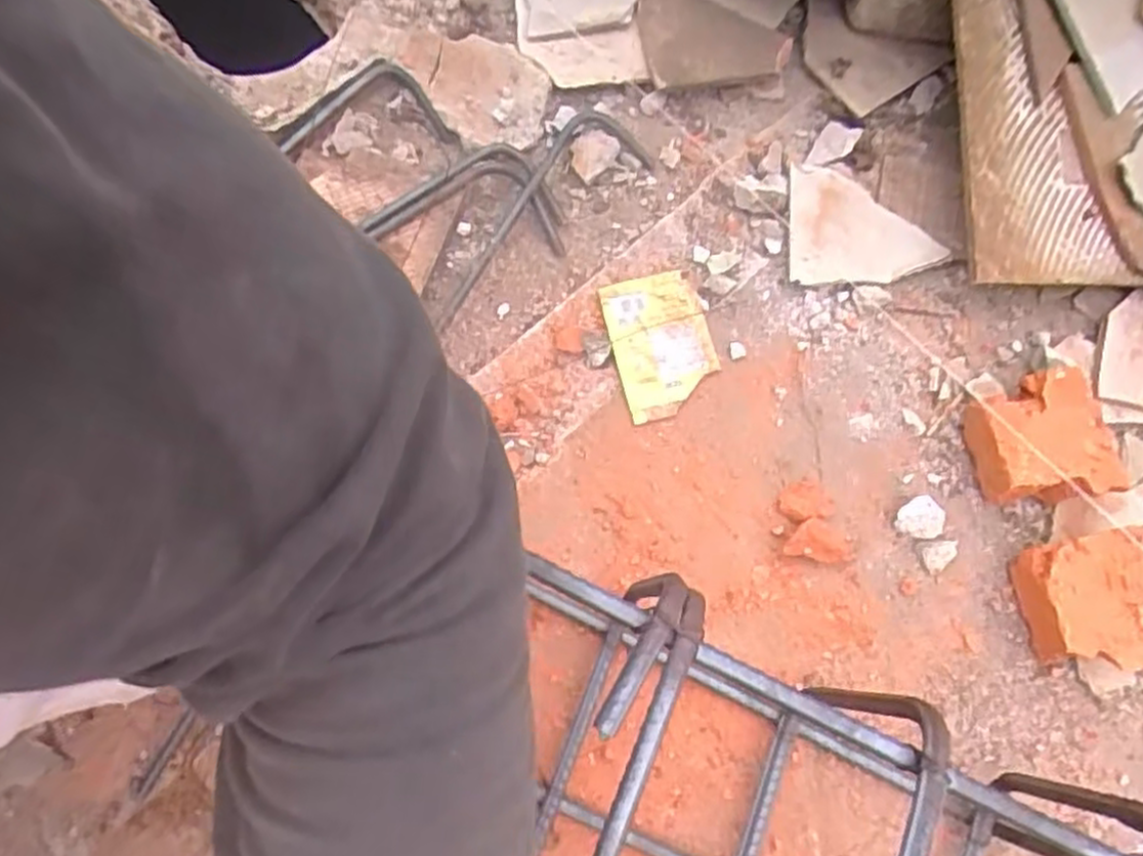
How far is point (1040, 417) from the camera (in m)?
0.512
